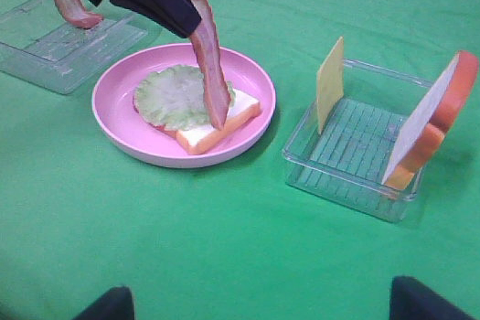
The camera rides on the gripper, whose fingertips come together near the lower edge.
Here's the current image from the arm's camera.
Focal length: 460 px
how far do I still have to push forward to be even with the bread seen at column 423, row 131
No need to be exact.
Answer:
29 cm
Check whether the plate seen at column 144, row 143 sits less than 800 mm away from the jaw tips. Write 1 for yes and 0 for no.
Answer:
1
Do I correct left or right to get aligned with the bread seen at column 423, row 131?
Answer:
right
